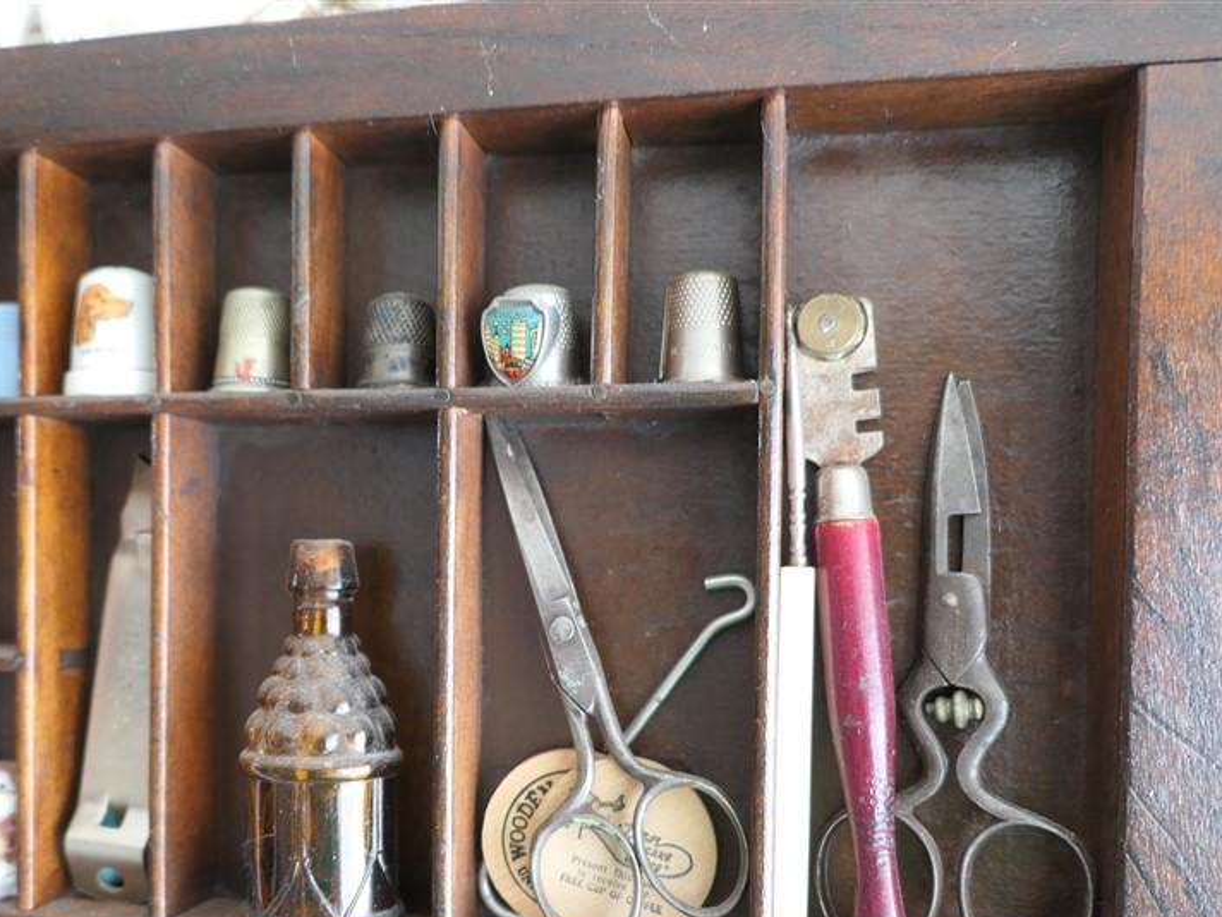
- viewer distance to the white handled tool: 28.5 cm
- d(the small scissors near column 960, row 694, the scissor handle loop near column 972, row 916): 4.2 cm
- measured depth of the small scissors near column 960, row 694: 28.7 cm
